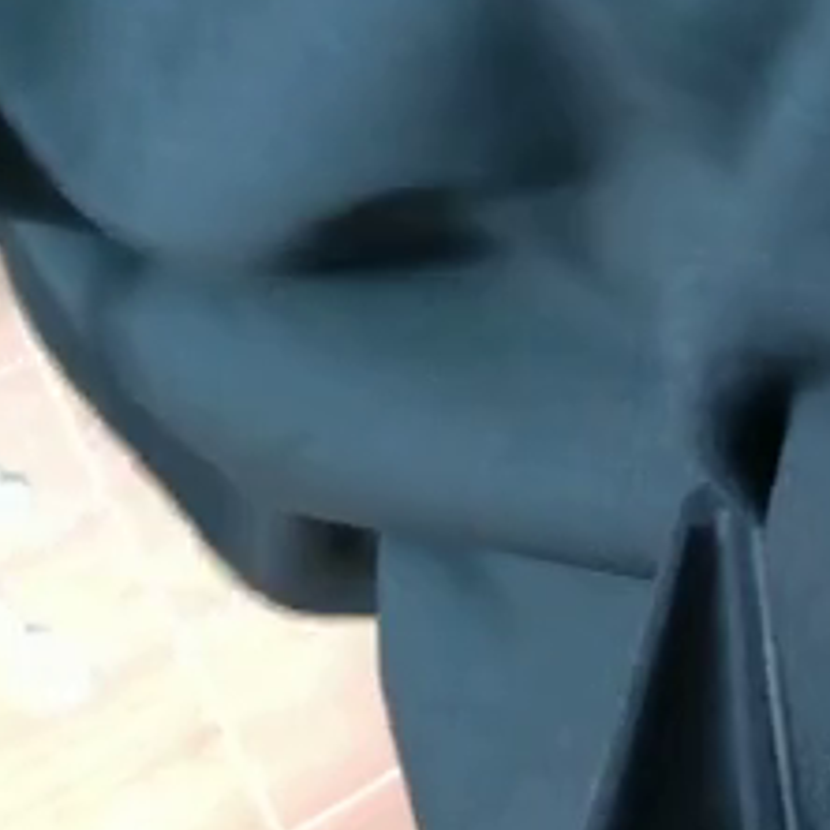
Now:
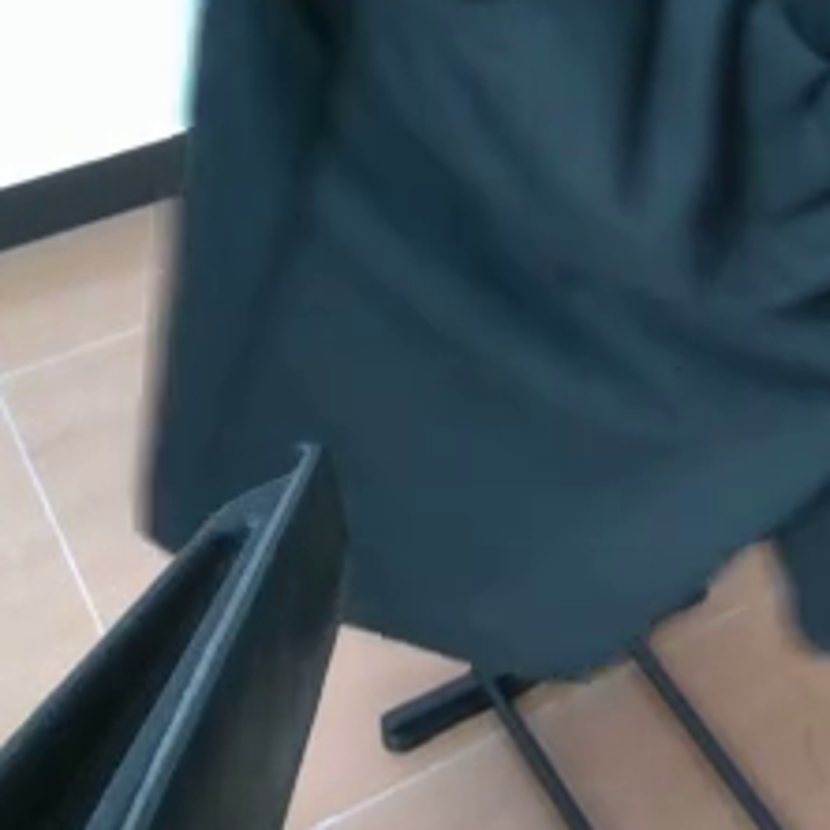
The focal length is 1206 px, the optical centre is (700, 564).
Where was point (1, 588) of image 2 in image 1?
[61, 560]
